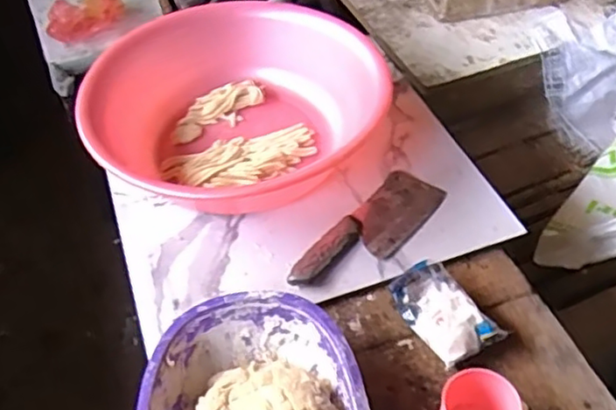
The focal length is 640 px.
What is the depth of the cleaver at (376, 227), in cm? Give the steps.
Edges: (295, 285), (414, 175)
Actual size: about 20.9 cm
Apparent size = sqrt((414 - 295)^2 + (285 - 175)^2) = 162 px
Depth = focal length * actual size / apparent size = 640 * 20.9 / 162 = 82.6 cm
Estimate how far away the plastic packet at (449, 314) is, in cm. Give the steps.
Edges: (404, 271), (480, 352)
Actual size: about 12.8 cm
Apparent size = sqrt((480 - 404)^2 + (352 - 271)^2) = 111 px
Depth = focal length * actual size / apparent size = 640 * 12.8 / 111 = 73.8 cm
